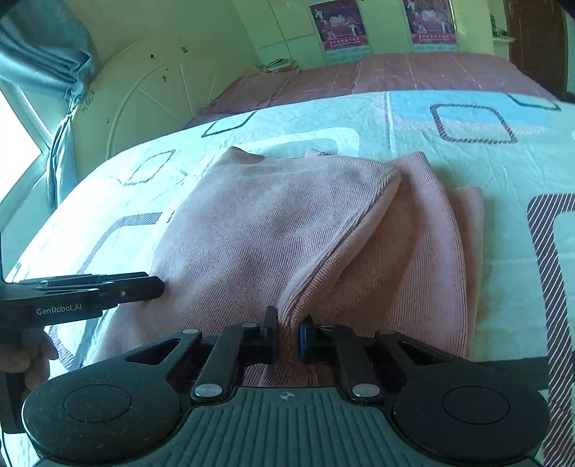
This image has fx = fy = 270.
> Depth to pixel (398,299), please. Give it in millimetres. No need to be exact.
137 mm
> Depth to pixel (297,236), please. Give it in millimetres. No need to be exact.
164 mm
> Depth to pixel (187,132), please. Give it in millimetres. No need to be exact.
537 mm
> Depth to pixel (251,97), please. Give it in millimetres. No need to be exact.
1406 mm
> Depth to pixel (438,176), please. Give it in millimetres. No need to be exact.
219 mm
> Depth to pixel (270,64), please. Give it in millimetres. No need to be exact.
1958 mm
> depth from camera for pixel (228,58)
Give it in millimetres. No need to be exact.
1626 mm
